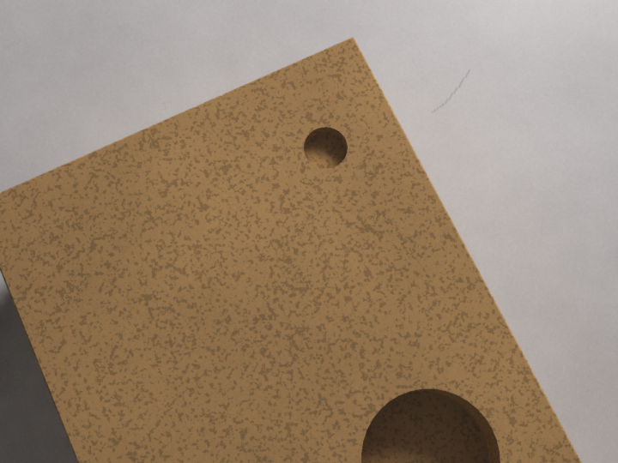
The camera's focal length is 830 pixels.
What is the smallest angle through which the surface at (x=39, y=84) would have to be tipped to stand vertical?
90°
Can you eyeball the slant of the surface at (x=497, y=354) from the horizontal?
0°
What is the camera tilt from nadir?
13°
